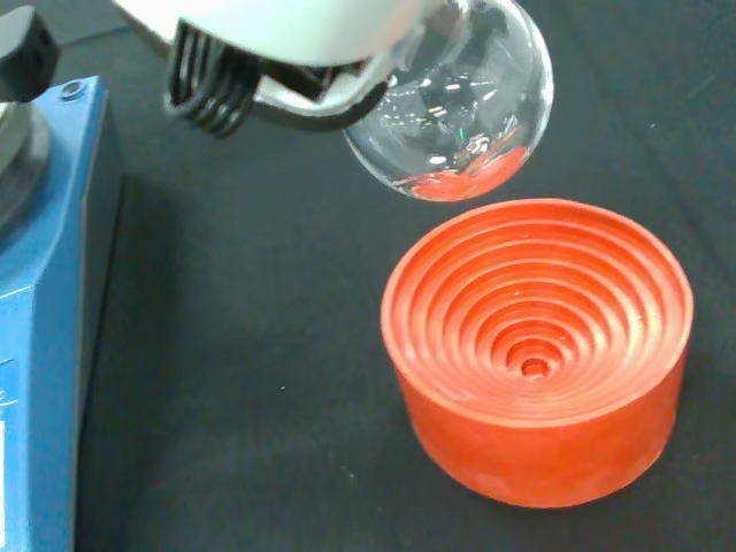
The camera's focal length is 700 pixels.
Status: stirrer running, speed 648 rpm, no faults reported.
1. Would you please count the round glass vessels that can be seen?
There is one round glass vessel.
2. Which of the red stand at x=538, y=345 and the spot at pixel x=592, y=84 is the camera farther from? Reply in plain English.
The farther one is the spot at pixel x=592, y=84.
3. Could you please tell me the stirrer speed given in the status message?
648 rpm
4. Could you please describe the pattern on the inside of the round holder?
Concentric stepped rings
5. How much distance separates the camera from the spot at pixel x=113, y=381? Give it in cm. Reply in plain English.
Estimated at 29.9 centimeters.
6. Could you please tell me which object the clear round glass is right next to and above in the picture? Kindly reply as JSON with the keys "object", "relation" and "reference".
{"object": "clear round glass", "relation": "above", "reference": "ringed round stand"}
